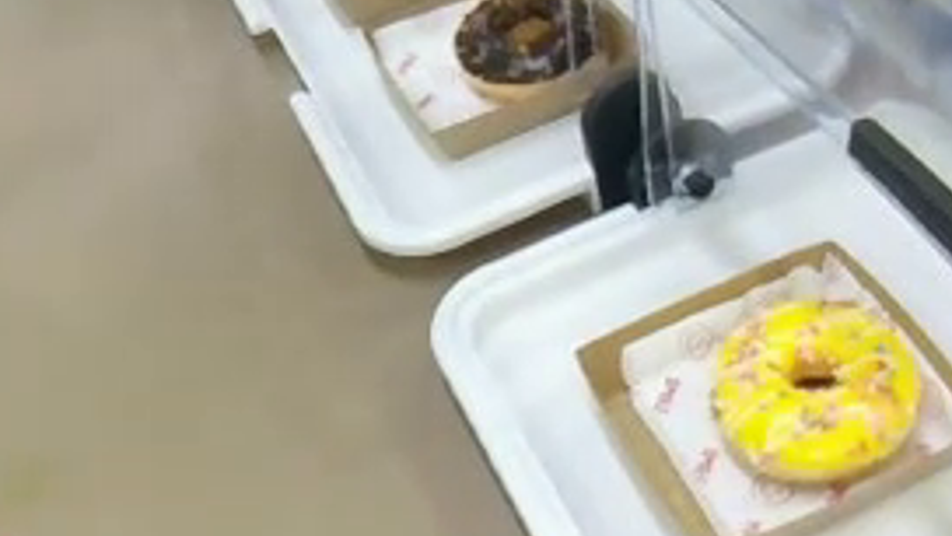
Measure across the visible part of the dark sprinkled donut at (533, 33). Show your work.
Physical size ≈ 8.3 cm
Edges: (461, 57), (591, 14)
Apparent size = sqrt((591 - 461)^2 + (57 - 14)^2) = 137 px
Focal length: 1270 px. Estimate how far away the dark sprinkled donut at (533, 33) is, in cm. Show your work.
Depth = focal length * physical size / apparent size = 1270 * 8.3 / 137 = 76.9 cm
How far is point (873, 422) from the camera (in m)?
0.502
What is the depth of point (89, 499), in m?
0.651
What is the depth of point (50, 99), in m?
0.910
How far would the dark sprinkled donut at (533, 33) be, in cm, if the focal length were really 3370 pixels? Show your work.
Depth = focal length * physical size / apparent size = 3370 * 8.3 / 137 = 204.2 cm
